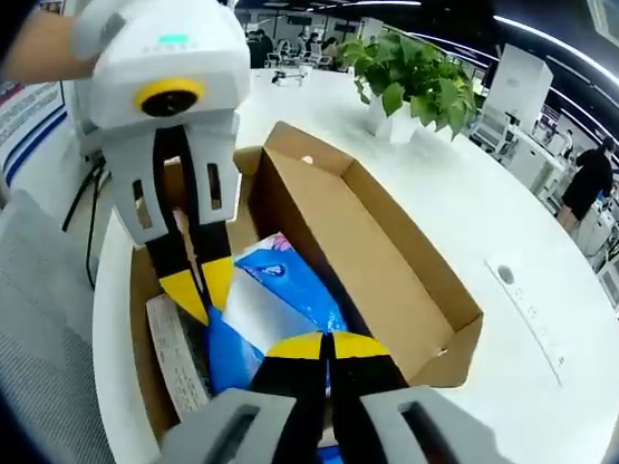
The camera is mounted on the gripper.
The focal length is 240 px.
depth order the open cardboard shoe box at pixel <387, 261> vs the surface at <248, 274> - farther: open cardboard shoe box at pixel <387, 261>
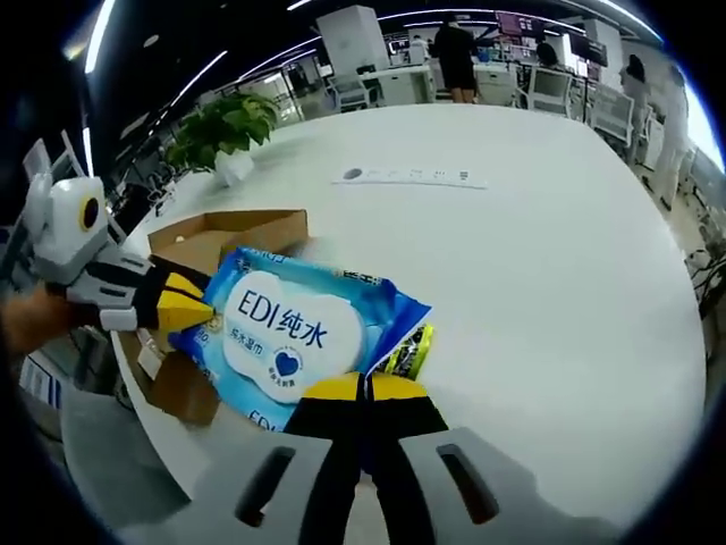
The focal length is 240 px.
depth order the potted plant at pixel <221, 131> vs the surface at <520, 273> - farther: potted plant at pixel <221, 131>
